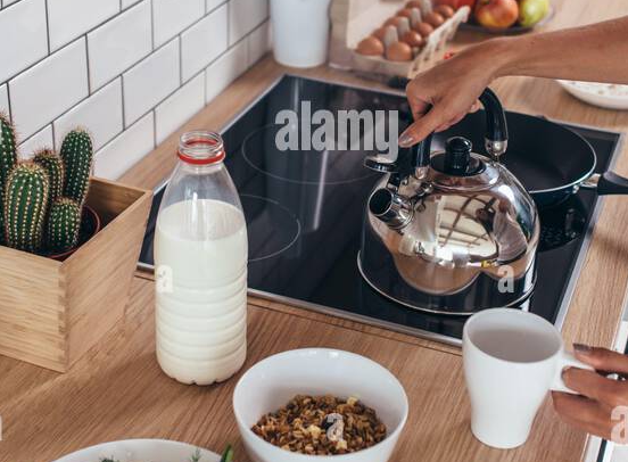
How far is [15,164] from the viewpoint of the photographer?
1146 mm

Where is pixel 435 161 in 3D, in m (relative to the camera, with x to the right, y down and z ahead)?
(0.15, -0.08, 1.35)

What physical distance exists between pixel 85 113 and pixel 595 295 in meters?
0.68

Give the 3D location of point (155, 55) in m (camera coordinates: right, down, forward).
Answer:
(-0.22, -0.25, 1.59)

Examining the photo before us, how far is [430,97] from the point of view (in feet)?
4.63

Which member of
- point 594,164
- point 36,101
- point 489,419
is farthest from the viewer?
point 594,164

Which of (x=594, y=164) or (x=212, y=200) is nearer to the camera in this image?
(x=212, y=200)

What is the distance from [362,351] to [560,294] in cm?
26

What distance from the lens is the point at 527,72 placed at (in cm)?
144

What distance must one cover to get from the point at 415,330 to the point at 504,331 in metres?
0.16

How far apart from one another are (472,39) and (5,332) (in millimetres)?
1230

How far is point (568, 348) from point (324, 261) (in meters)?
0.34

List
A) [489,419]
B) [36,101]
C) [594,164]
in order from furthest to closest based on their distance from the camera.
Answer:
[594,164] → [36,101] → [489,419]

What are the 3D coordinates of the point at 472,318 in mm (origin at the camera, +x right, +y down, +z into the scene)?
(161, 88, 1145)

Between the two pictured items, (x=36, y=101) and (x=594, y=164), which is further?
(x=594, y=164)

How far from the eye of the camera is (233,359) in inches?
47.4

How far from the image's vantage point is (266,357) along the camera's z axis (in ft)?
3.97

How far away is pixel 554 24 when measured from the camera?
2.22 metres

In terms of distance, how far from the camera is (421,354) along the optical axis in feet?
4.17

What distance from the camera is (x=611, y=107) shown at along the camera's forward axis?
1850 mm

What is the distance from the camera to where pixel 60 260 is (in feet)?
3.68

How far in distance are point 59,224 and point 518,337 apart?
48cm

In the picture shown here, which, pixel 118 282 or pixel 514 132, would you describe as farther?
pixel 514 132
